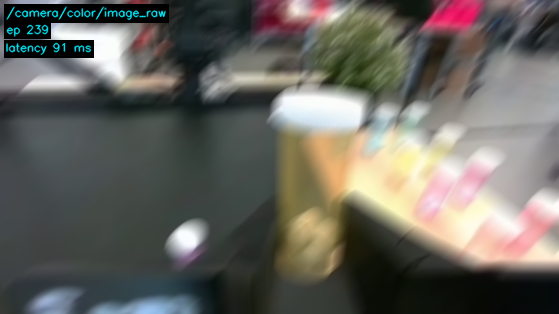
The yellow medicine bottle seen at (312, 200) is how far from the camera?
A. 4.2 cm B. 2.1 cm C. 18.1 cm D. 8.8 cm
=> D
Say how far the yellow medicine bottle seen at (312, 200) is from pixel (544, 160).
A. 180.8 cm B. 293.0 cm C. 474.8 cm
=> B
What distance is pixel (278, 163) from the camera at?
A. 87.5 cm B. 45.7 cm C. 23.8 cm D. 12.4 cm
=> B
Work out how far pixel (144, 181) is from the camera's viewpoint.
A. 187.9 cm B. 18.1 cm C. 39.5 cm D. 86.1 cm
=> C
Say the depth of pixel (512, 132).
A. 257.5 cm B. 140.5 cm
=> A
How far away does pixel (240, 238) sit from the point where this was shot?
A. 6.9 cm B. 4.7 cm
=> A
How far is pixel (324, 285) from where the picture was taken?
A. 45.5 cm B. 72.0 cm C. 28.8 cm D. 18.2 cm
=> C
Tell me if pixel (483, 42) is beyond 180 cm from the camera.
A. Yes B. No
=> A
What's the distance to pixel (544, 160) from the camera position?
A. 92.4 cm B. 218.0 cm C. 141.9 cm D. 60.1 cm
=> B
